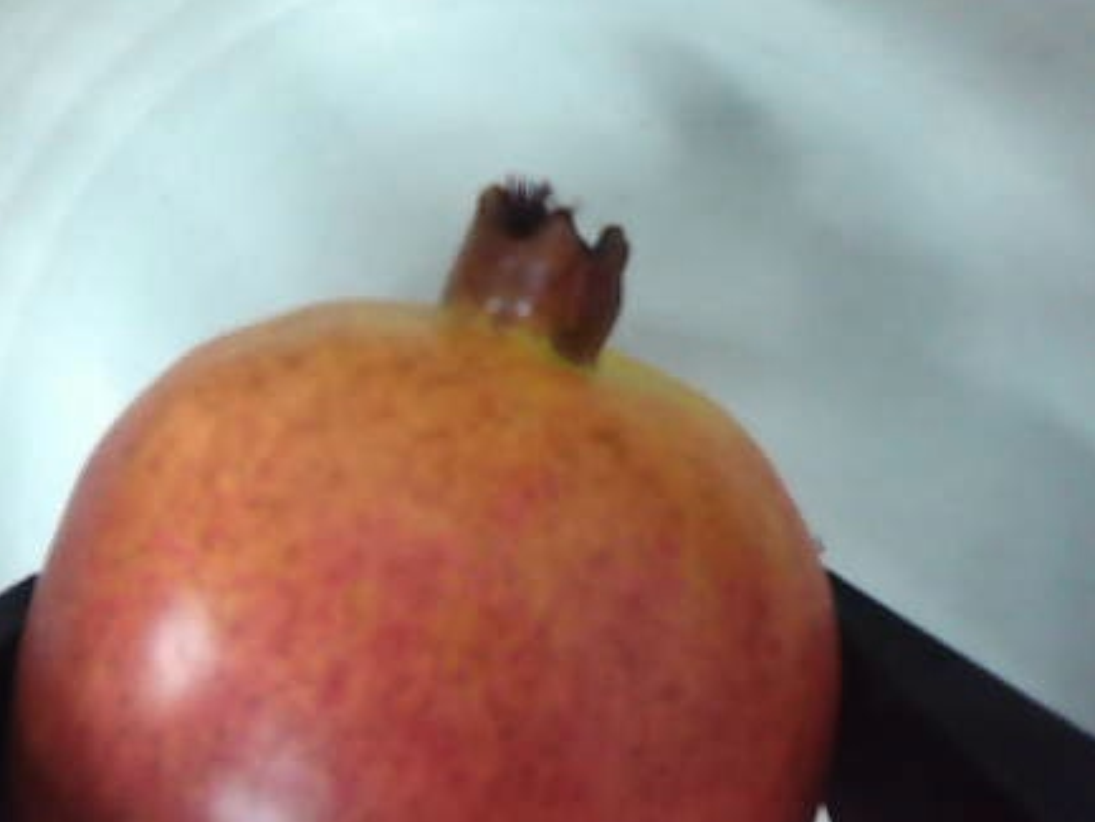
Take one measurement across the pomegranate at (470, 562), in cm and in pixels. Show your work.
True span ≈ 6.4 cm
Edges: (46, 562), (818, 562)
Apparent span = 818 - 46 = 772 px
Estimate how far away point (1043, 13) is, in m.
0.131
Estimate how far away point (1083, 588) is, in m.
0.139
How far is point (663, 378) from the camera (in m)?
0.103
